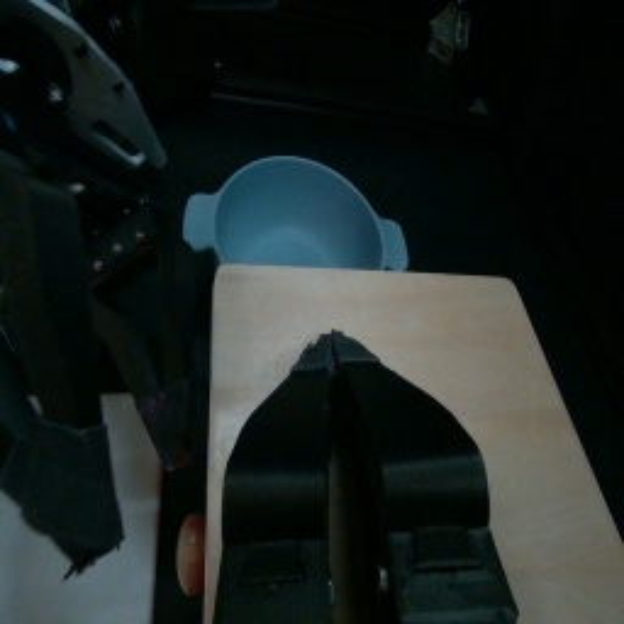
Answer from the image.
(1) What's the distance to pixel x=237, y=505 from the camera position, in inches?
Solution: 2.8 inches
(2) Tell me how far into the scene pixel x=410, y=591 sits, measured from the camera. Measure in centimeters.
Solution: 6.6 centimeters
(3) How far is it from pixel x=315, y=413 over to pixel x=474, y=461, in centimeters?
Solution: 3.5 centimeters
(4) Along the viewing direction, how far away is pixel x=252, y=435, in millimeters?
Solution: 83 millimeters
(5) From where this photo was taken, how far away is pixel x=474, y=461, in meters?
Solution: 0.073 meters
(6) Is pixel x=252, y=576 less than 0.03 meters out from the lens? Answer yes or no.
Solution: No
